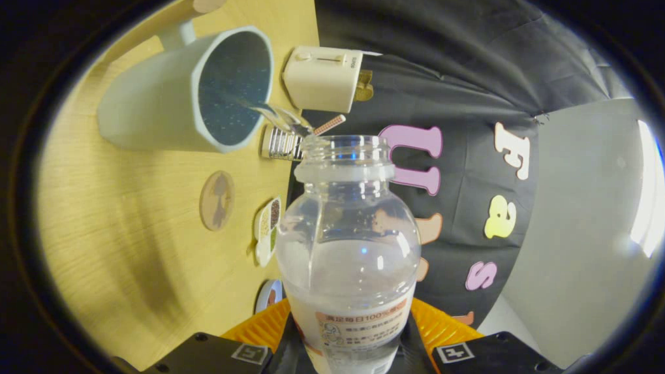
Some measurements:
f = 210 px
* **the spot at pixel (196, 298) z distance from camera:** 18.6 centimetres
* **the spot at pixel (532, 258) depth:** 92.6 centimetres
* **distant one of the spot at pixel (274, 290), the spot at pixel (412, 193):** The spot at pixel (412, 193)
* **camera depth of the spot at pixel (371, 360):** 7.8 centimetres
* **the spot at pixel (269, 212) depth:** 42.7 centimetres
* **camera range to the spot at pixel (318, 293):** 7.4 centimetres
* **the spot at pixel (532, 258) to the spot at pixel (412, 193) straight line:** 120.1 centimetres
